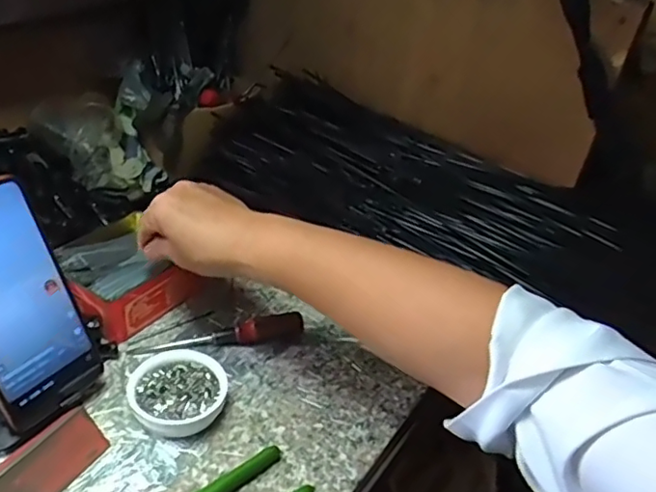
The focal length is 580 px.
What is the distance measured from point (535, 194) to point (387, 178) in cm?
16.9

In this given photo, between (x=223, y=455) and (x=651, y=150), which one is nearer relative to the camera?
(x=223, y=455)

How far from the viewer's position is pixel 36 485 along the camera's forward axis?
1.192ft

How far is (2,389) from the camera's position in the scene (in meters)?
0.381

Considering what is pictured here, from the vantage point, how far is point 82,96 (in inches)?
30.80

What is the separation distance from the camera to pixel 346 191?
68.3 cm

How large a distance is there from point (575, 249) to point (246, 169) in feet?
1.247

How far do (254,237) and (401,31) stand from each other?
48.8 centimetres

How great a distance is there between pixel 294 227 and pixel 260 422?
0.515 feet

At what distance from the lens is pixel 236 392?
472 millimetres

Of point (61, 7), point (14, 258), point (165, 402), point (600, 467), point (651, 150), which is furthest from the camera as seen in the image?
point (651, 150)

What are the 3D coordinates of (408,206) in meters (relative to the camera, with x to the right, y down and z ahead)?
(0.090, -0.044, 0.656)

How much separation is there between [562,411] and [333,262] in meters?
0.169

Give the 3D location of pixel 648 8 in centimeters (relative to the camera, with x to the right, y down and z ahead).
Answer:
(33.2, -24.7, 61.8)

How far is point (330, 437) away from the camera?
44.7cm

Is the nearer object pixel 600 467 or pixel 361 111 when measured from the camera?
pixel 600 467

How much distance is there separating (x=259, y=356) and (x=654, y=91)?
597 millimetres

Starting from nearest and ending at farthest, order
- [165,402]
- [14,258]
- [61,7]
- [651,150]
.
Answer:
[14,258] → [165,402] → [61,7] → [651,150]

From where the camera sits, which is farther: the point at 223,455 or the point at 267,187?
the point at 267,187

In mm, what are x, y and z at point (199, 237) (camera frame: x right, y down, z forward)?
(-97, -6, 430)

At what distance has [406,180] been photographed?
686mm

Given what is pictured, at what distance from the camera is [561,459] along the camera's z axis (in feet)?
1.031

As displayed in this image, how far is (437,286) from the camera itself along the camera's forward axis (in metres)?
0.382
